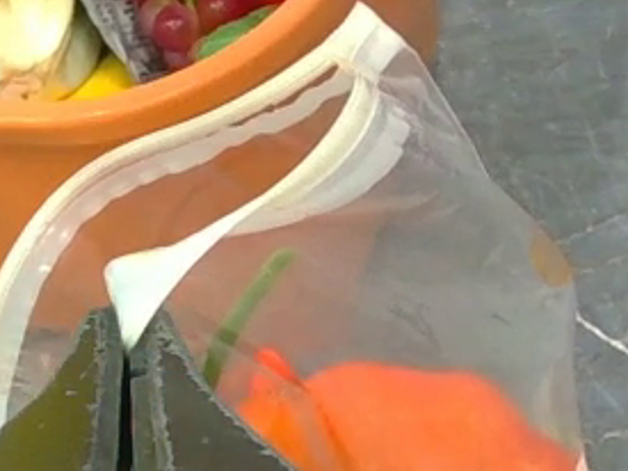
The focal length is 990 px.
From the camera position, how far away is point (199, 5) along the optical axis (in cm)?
38.4

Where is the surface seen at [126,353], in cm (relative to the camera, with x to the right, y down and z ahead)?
(-2.4, 1.5, 12.4)

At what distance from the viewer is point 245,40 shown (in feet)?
0.918

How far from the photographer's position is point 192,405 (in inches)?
4.07

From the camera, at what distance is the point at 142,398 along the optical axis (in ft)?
0.348

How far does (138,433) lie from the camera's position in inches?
3.84

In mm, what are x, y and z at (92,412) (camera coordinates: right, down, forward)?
(-23, 18, 99)

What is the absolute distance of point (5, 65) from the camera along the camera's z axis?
14.02 inches

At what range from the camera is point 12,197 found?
0.326 metres

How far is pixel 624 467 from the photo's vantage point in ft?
1.183

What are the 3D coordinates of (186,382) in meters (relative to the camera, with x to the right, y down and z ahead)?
(-0.015, 0.017, 0.111)

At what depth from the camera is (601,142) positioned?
461 mm
